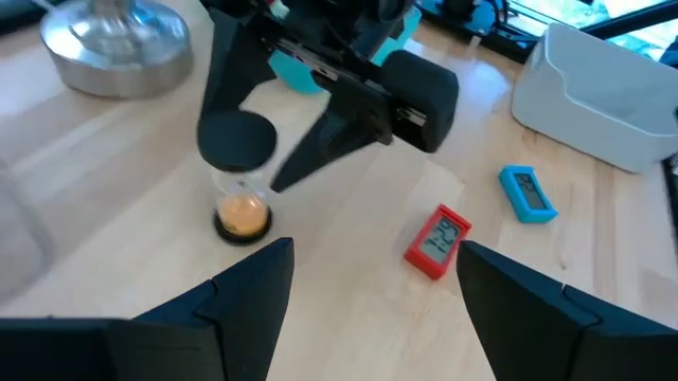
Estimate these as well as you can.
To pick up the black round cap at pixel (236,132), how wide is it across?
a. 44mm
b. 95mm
a.

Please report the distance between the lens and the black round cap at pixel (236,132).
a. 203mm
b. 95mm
a.

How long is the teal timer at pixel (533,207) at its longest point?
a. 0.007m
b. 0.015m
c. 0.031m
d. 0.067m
d.

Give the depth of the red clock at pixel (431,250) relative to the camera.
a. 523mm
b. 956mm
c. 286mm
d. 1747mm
c.

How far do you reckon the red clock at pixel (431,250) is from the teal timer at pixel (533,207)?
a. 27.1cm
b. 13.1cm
b.

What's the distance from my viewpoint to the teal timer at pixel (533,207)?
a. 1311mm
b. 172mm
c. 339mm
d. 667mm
c.

